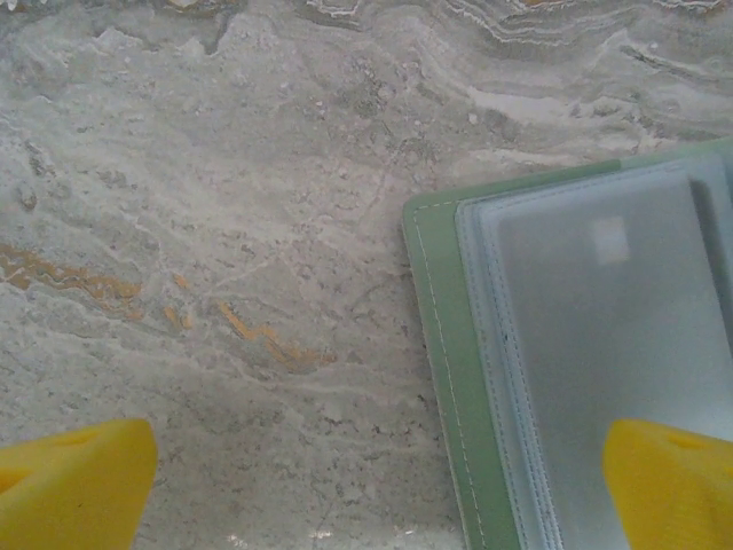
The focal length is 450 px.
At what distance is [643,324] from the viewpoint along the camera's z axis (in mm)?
107

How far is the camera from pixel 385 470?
115 millimetres

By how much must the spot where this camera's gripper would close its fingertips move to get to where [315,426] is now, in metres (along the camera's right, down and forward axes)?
(-0.016, 0.004, 0.023)

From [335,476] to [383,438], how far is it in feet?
0.05

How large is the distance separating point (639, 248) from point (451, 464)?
6.9 centimetres

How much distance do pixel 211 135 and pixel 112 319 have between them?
0.06 meters

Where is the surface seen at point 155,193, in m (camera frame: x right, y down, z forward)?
(-0.058, -0.022, 0.119)

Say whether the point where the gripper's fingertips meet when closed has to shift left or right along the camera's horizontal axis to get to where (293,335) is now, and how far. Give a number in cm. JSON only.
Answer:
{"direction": "left", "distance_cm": 2.2}

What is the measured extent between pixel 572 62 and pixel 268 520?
14.5cm

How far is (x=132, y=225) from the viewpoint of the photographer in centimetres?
11.8

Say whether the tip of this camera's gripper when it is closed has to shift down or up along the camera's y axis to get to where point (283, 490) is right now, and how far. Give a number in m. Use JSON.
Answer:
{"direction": "down", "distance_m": 0.020}

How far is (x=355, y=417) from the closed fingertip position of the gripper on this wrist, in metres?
0.02

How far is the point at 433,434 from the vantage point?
0.12m

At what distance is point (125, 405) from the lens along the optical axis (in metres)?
0.12

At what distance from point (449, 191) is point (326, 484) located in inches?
3.16

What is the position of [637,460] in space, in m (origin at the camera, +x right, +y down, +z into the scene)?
(0.049, 0.034, 0.082)

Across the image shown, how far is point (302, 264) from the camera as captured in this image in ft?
0.39

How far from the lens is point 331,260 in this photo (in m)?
0.12

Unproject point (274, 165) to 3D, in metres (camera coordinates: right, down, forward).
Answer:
(-0.026, -0.029, 0.119)

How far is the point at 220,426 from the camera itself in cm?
11.6

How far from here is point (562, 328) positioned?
0.11 metres

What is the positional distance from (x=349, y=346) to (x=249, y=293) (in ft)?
0.10
